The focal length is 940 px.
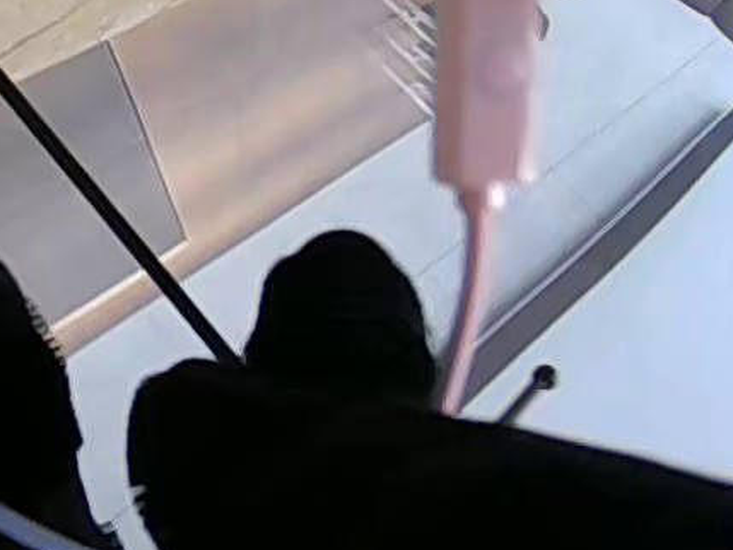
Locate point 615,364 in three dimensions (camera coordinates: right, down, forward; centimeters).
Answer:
(17.8, 7.1, 78.0)

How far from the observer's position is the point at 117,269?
0.536 m

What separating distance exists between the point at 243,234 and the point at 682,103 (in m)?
0.576

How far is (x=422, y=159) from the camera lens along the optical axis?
2.428ft

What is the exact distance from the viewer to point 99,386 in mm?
501

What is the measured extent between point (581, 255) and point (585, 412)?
130 mm

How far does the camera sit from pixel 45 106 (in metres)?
0.530

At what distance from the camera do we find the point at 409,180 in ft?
2.364

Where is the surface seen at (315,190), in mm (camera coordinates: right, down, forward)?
(-39, -57, 661)

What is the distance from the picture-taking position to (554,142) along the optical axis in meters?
0.861

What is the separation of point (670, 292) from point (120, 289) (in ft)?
1.612

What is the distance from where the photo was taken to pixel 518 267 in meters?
0.755

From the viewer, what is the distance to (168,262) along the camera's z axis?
55.6cm

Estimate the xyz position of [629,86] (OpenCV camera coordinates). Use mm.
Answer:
(231, -173, 992)

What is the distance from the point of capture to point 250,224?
61.1cm

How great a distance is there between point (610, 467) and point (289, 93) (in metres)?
0.633
